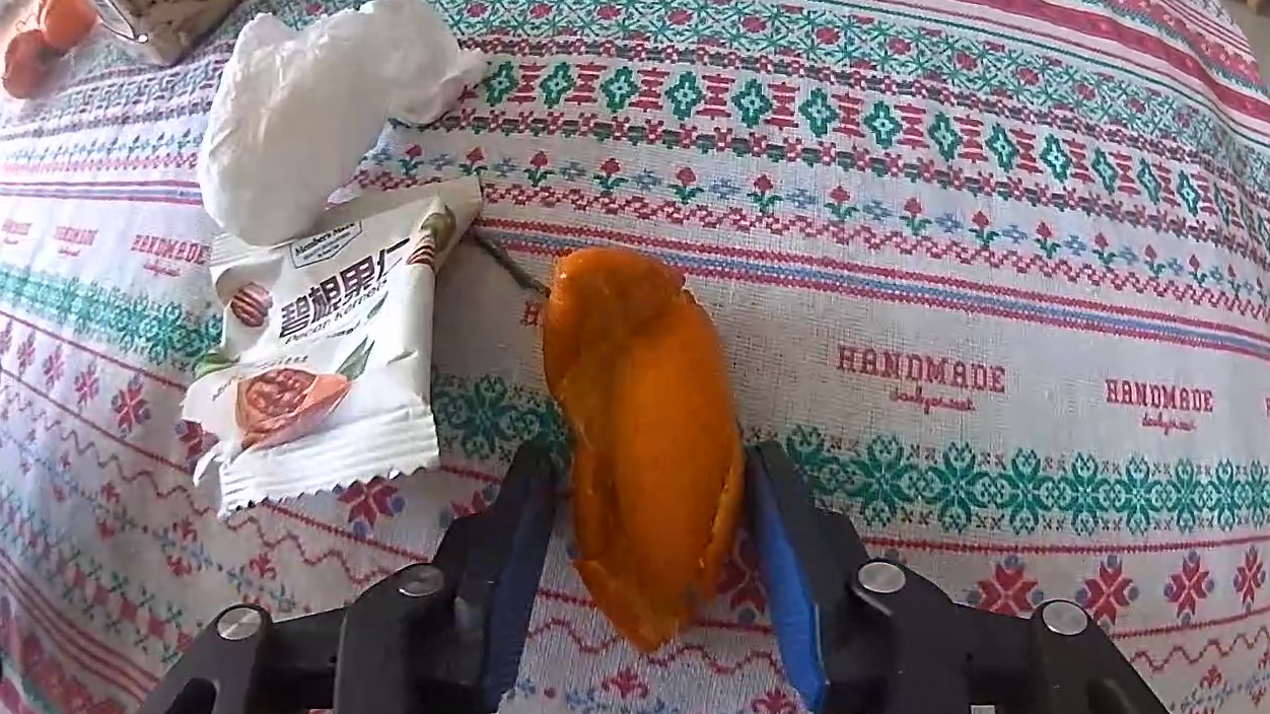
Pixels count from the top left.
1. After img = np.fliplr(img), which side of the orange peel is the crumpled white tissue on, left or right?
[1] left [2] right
[2]
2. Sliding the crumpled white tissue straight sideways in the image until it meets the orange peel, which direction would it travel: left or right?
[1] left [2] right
[2]
